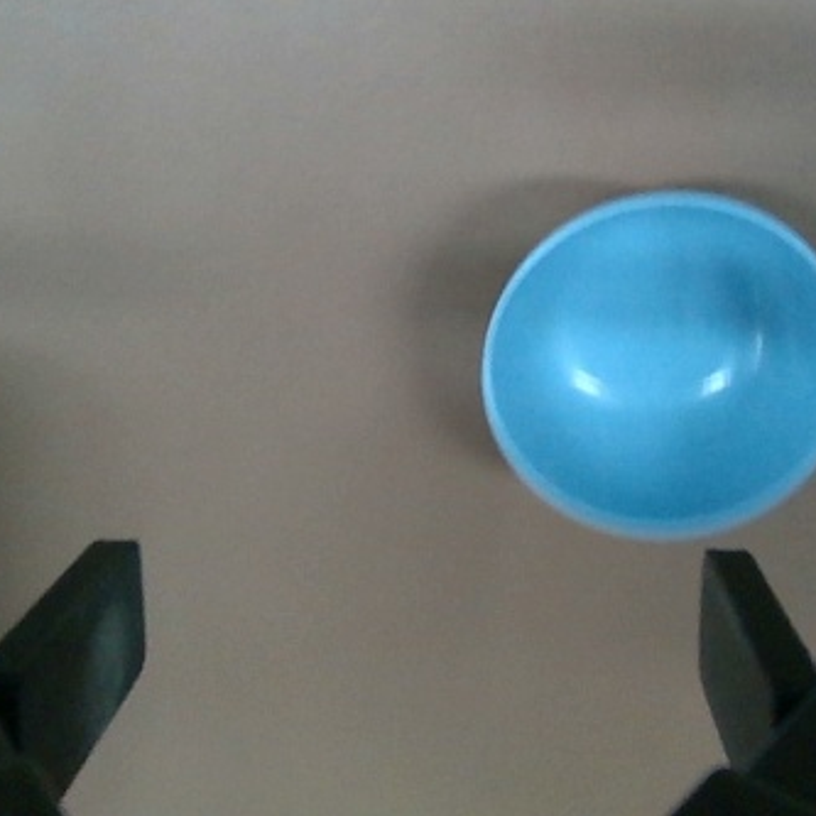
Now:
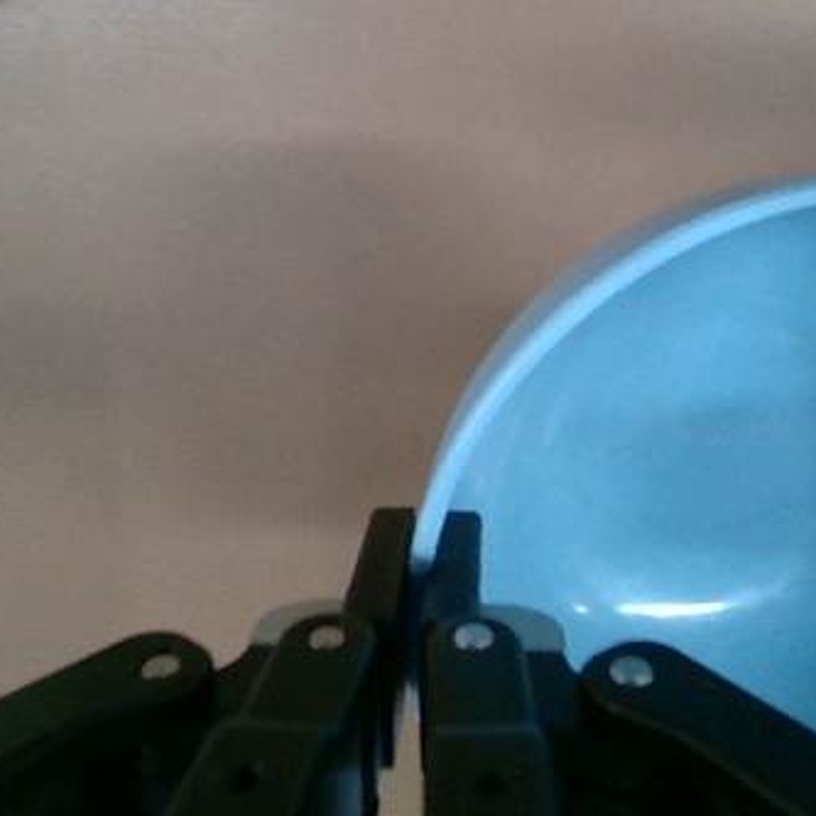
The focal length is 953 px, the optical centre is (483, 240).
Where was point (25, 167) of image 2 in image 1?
[478, 94]
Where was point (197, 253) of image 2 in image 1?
[613, 173]
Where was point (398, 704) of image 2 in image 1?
on the gripper
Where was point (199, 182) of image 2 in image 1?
[623, 112]
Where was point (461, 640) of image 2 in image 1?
on the gripper
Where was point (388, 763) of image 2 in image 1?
on the gripper
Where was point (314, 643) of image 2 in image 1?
on the gripper
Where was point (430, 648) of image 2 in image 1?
on the gripper
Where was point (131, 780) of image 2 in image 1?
on the gripper
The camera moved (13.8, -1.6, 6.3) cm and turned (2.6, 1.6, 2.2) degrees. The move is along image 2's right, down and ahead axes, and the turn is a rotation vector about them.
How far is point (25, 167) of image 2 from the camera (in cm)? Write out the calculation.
In image 1: (478, 94)
Lens distortion: small
With the camera's turn undone = (478, 94) rotated by (-2.6, -1.6, -2.2) degrees = (447, 139)
Disparity in x = 447 − 25 = 422 px
Pixels from centre = 447 − 483 = -36 px
Depth = (focal length × move right − pixels from centre × move ahead) / disparity = (953 × 13.8 − (-36) × 6.3) / 422 = (13151.4 − (-226.8)) / 422 = 13378.2 / 422 = 31.7 cm
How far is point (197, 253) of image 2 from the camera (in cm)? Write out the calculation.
In image 1: (613, 173)
Lens distortion: small
With the camera's turn undone = (613, 173) rotated by (-2.6, -1.6, -2.2) degrees = (584, 212)
Disparity in x = 584 − 197 = 387 px
Pixels from centre = 584 − 483 = 101 px
Depth = (focal length × move right − pixels from centre × move ahead) / disparity = (953 × 13.8 − 101 × 6.3) / 387 = (13151.4 − 636.3) / 387 = 12515.1 / 387 = 32.3 cm
